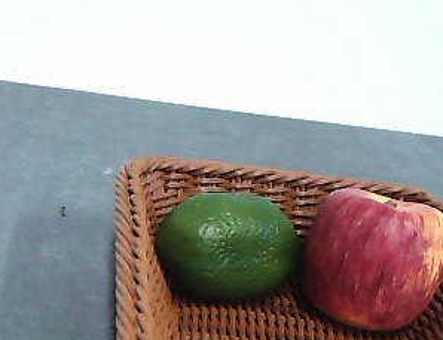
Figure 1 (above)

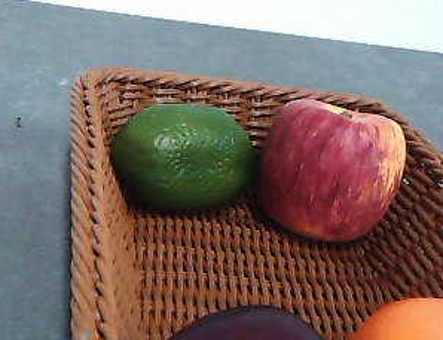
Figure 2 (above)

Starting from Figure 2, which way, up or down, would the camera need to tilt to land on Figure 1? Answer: up
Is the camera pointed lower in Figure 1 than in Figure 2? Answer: no
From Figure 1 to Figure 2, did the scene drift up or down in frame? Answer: up
